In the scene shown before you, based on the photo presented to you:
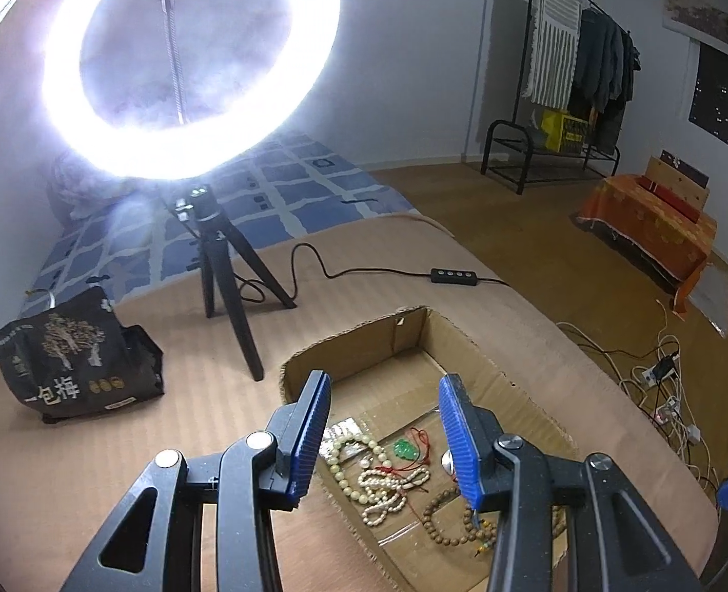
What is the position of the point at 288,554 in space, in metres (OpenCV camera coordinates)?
(-0.065, 0.209, 0.188)

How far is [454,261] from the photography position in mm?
495

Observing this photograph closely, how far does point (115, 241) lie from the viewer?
0.575m

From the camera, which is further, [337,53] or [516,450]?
[337,53]

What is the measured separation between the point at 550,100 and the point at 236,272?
1950mm

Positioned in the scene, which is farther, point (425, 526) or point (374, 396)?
point (374, 396)

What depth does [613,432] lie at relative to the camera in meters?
0.254

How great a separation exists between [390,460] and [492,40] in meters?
2.235

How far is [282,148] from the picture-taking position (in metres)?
1.058

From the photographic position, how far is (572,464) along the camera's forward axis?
60mm

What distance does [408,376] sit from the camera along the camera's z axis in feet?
1.050

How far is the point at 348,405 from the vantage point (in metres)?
0.294

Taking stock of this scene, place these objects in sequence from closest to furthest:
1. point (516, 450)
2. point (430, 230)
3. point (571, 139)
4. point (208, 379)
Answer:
point (516, 450) < point (208, 379) < point (430, 230) < point (571, 139)

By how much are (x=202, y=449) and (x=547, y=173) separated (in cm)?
243.2

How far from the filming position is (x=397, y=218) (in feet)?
1.957

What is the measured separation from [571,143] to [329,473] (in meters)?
2.270

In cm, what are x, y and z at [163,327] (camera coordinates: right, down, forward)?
(-28.1, 4.2, 37.6)

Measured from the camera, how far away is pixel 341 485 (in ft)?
0.752

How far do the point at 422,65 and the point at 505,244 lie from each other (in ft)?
3.669

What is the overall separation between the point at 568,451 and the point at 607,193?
1484mm

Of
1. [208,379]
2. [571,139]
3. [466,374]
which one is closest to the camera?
[466,374]

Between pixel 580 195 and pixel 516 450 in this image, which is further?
pixel 580 195

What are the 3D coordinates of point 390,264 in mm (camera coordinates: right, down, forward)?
(40, -48, 482)
